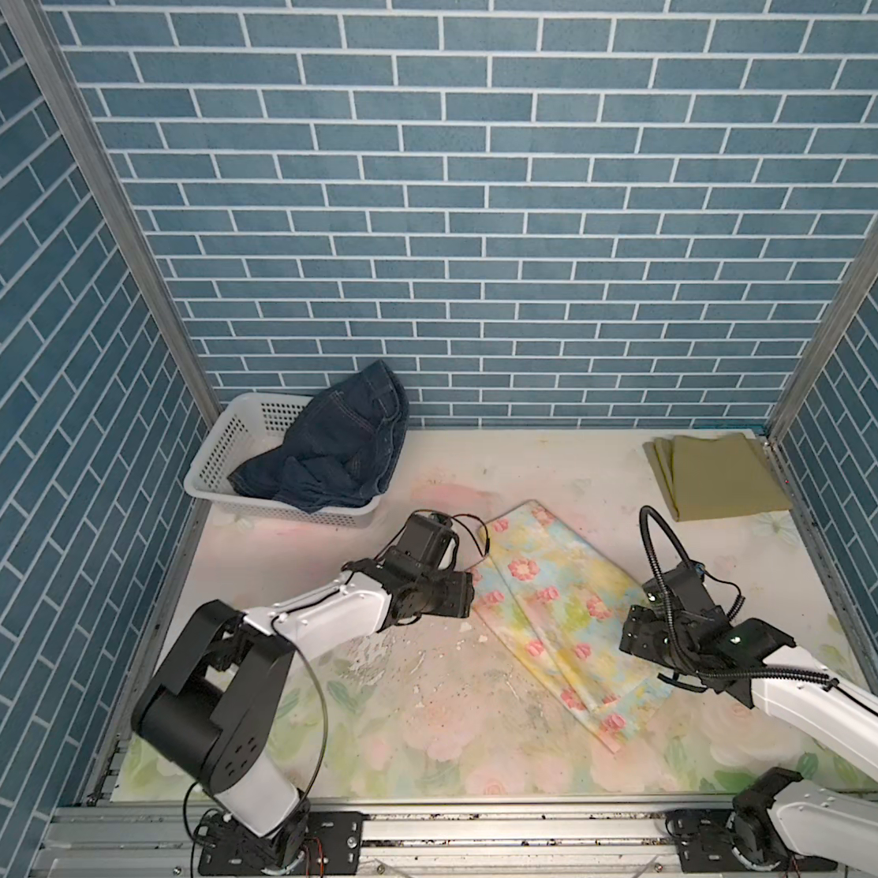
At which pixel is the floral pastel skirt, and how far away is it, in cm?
(573, 607), 96.1 cm
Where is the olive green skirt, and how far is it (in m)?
(731, 475), 1.132 m
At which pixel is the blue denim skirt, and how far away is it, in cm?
(347, 442), 116.5 cm
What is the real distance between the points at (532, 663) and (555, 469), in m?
0.418
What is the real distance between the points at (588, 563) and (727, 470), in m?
0.377
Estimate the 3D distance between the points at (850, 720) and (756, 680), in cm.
8.5
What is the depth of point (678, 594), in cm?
66.0
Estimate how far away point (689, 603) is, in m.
0.659
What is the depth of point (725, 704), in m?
0.875
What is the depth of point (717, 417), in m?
1.272
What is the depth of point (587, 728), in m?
0.840
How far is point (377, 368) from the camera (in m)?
1.132
